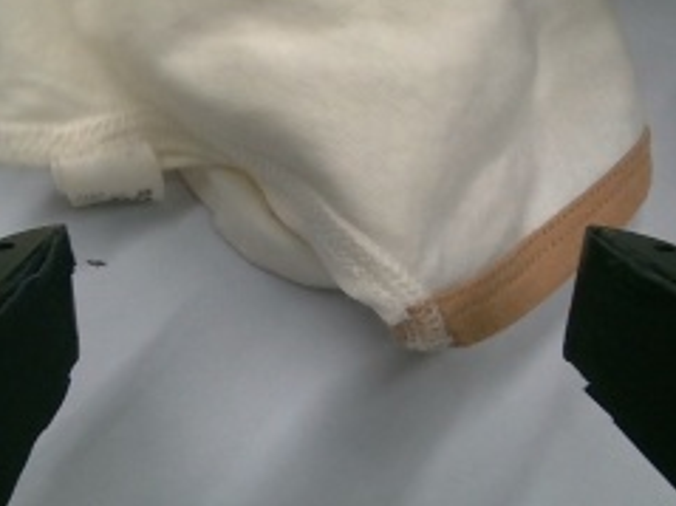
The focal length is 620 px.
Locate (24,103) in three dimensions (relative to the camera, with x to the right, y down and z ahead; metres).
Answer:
(-0.052, -0.025, 0.096)

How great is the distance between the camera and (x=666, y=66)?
0.674 feet

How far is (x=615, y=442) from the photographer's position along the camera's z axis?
0.446 ft

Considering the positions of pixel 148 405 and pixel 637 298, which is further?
pixel 148 405

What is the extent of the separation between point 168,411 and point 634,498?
0.316 ft

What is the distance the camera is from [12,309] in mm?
68

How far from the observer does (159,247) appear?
129mm

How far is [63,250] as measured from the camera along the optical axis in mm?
81

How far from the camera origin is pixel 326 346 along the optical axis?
12.8cm

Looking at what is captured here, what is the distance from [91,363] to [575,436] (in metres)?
0.101

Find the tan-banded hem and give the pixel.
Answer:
[544,258]

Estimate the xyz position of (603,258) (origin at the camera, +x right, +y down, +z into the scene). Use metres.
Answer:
(0.035, 0.001, 0.086)

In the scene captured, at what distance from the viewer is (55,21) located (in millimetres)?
93

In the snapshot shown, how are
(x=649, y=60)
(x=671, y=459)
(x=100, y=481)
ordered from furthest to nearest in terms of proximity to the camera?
(x=649, y=60), (x=100, y=481), (x=671, y=459)

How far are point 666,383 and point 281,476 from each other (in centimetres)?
6.7

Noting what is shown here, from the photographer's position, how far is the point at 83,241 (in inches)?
4.91

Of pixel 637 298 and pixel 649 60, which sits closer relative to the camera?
pixel 637 298

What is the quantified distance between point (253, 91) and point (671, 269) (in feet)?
0.201
